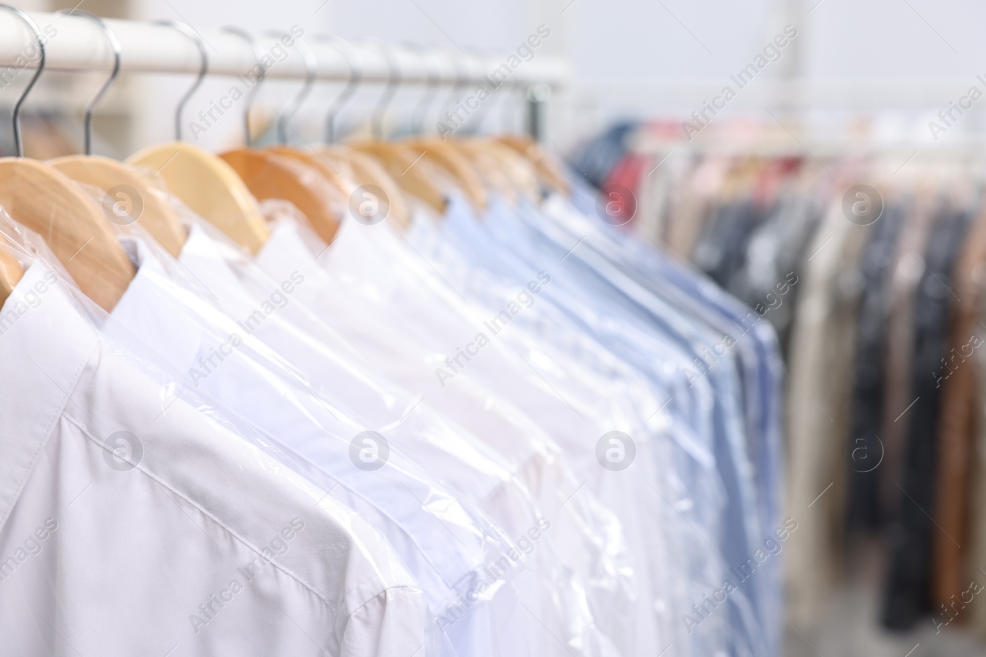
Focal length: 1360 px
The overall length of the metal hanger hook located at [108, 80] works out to 8.8 cm.
